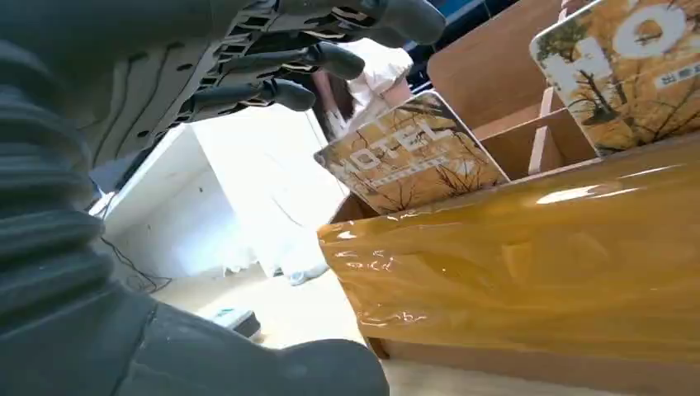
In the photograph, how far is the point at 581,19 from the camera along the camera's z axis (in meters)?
0.059

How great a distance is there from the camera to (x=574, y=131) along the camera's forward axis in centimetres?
10.0
